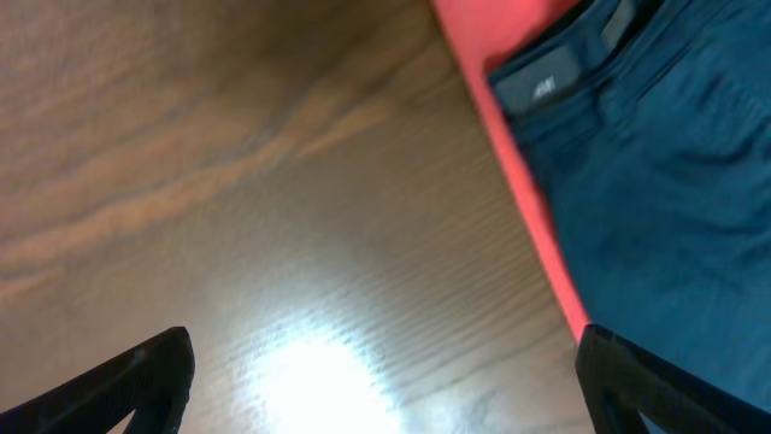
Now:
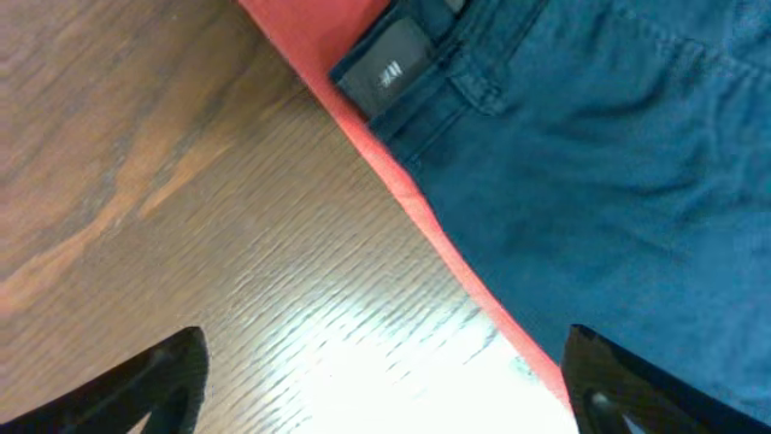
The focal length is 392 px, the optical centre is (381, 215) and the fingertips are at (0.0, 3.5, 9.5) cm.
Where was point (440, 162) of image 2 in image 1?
[567, 169]
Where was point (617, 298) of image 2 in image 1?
[679, 312]
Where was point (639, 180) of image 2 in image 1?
[716, 219]
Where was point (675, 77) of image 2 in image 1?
[760, 143]
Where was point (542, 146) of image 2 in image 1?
[646, 175]
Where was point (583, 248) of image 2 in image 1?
[661, 265]
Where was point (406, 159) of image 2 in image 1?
[539, 161]
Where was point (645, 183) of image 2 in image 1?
[720, 222]
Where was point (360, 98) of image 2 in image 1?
[512, 102]
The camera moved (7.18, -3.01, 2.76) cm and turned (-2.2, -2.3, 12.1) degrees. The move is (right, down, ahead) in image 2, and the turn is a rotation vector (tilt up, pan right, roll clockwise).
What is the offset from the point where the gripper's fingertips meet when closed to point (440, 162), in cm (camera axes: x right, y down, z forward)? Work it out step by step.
In image 1: (567, 169)
Lens distortion: small
Without the rotation = (567, 169) rotated by (2.2, 2.3, -12.1) degrees = (572, 112)
Shift in x = 572 - 440 = 132 px
Pixels from centre = 572 - 381 = 191 px
Depth = (focal length * move right - pixels from centre * move ahead) / shift = (392 * 7.18 - 191 * 2.76) / 132 = (2814.56 - 527.16) / 132 = 2287.4 / 132 = 17.3 cm
Right of the camera = (x - centre x) * depth / focal length = (440 - 381) * 17.3 / 392 = 2.6 cm
Down from the camera = (y - centre y) * depth / focal length = (162 - 215) * 17.3 / 392 = -2.3 cm
From the fingertips = (right, down, depth) - fingertips = (2.6, -2.3, 17.3) - (0.0, 3.5, 9.5) = (2.6, -5.8, 7.8) cm
Would the fingertips close on that exact spot? no
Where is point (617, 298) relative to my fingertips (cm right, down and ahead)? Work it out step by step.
In image 1: (679, 312)
Lens distortion: small
Without the rotation = (679, 312) rotated by (2.2, 2.3, -12.1) degrees = (715, 231)
Shift in x = 715 - 617 = 98 px
Pixels from centre = 715 - 381 = 334 px
Depth = (focal length * move right - pixels from centre * move ahead) / shift = (392 * 7.18 - 334 * 2.76) / 98 = (2814.56 - 921.84) / 98 = 1892.72 / 98 = 19.3 cm
Right of the camera = (x - centre x) * depth / focal length = (617 - 381) * 19.3 / 392 = 11.6 cm
Down from the camera = (y - centre y) * depth / focal length = (298 - 215) * 19.3 / 392 = 4.1 cm
From the fingertips = (right, down, depth) - fingertips = (11.6, 4.1, 19.3) - (0.0, 3.5, 9.5) = (11.6, 0.6, 9.8) cm
Would the fingertips close on that exact spot? no
